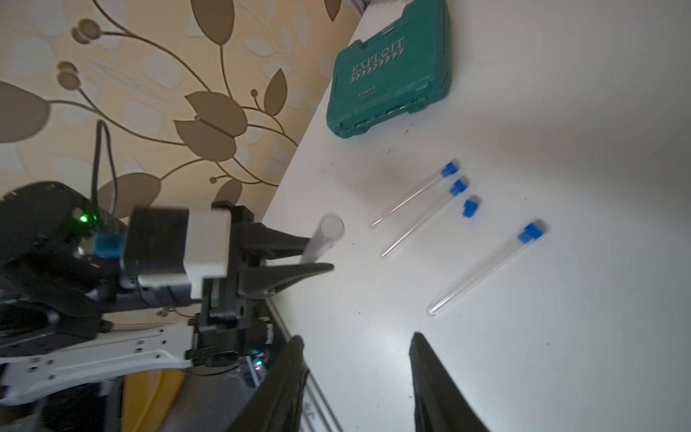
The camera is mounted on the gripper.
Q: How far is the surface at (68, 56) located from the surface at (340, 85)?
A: Estimated: 47.5 cm.
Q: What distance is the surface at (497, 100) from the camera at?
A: Depth: 34.2 cm.
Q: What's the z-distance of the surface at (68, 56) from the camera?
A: The depth is 41.9 cm.
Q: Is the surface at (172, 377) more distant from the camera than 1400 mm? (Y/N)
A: N
